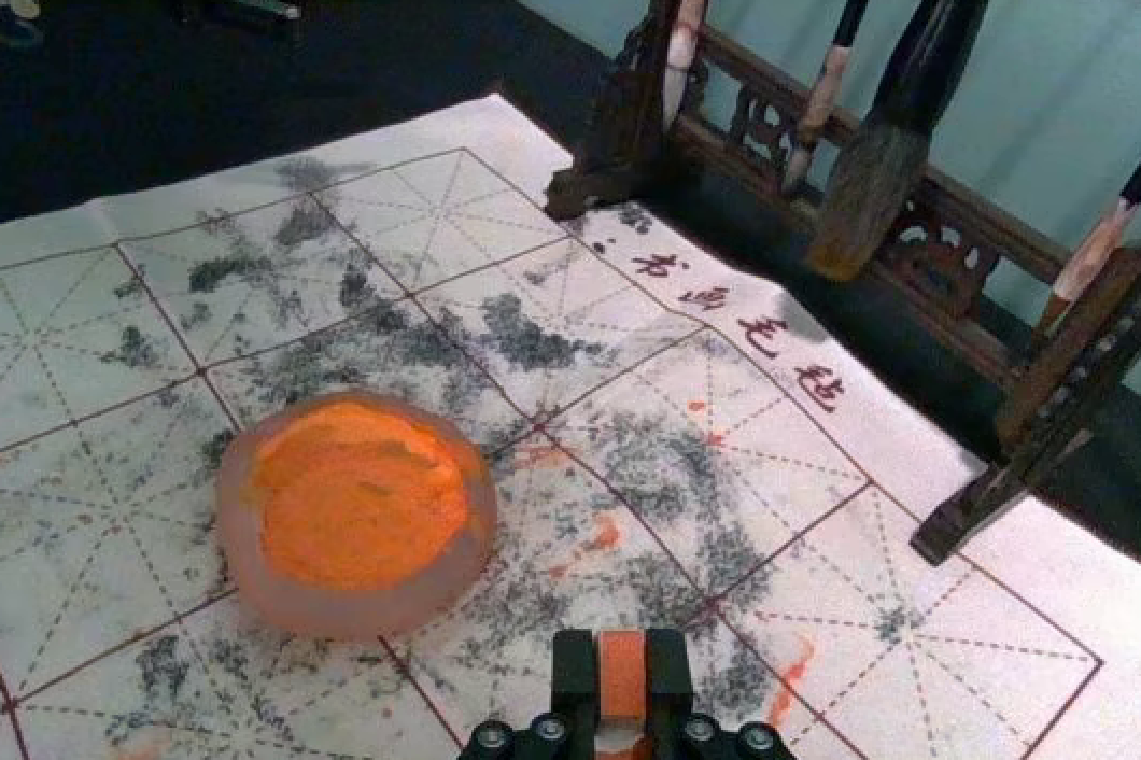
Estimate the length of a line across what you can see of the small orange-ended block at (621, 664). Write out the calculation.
True span ~ 1.5 cm
Edges: (621, 631), (621, 718)
Span in pixels = 718 - 631 = 87 px
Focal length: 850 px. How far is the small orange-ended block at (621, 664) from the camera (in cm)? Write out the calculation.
Distance = focal length * true span / span in pixels = 850 * 1.5 / 87 = 14.7 cm
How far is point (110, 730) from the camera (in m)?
0.245
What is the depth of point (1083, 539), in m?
0.335
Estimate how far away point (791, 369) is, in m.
0.380
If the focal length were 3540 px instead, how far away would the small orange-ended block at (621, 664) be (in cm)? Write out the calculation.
Distance = focal length * true span / span in pixels = 3540 * 1.5 / 87 = 61.0 cm
